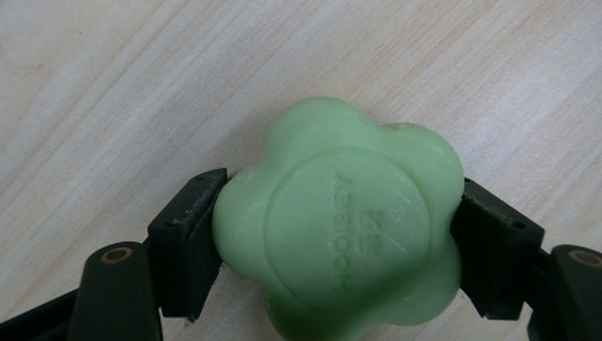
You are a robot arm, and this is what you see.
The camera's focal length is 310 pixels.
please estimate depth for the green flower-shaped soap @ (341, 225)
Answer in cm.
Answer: 6.9 cm from the camera.
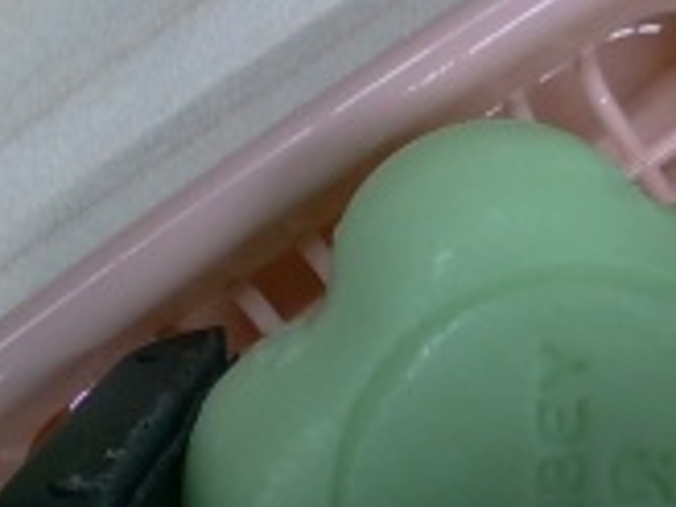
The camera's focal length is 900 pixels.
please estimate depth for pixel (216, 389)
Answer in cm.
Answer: 7.9 cm from the camera.
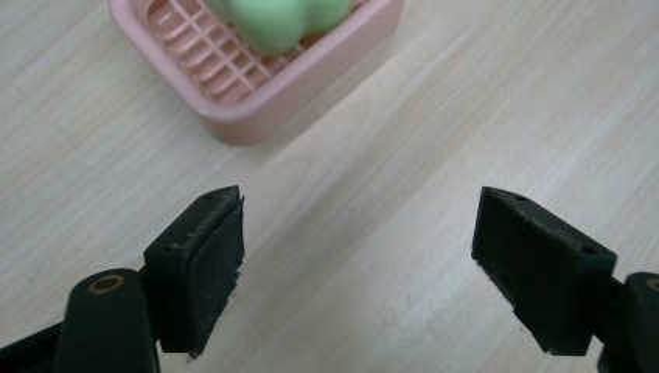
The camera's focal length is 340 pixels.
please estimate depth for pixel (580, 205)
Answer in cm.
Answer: 17.3 cm from the camera.
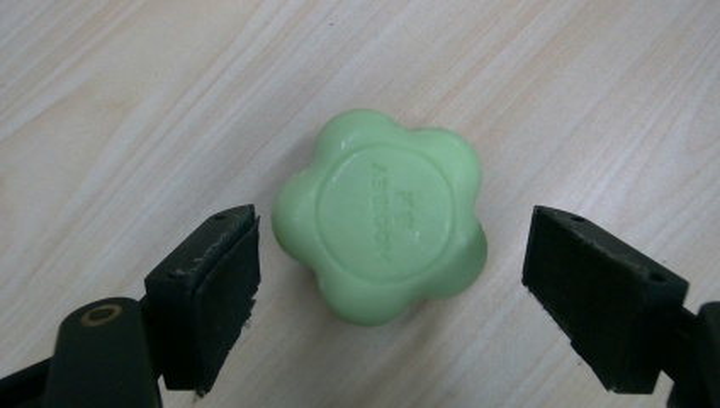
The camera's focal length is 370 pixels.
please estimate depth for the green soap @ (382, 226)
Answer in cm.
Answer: 10.0 cm from the camera.
